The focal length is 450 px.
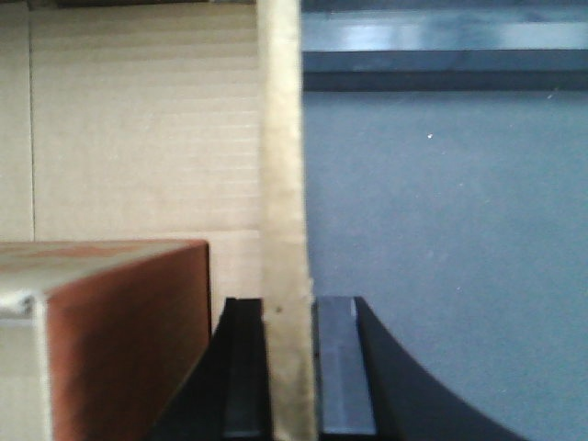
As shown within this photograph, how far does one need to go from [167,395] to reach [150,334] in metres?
0.04

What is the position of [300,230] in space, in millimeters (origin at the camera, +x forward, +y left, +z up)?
(79, -1, -4)

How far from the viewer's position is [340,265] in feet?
1.68

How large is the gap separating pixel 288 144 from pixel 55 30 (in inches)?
9.35

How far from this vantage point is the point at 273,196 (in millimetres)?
81

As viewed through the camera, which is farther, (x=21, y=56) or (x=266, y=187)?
(x=21, y=56)

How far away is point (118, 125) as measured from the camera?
25.8cm

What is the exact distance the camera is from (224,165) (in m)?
0.26

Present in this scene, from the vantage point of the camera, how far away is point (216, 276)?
24.9 centimetres

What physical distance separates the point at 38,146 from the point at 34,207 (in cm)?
3.4

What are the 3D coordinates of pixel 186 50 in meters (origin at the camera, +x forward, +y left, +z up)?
(0.256, 0.060, 0.087)

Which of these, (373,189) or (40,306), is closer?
(40,306)

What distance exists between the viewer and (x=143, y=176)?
0.836 ft

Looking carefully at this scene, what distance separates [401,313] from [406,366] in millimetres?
437

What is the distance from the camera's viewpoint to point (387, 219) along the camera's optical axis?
53.8 centimetres

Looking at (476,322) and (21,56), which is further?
(476,322)

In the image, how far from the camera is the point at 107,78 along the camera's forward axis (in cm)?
25.7
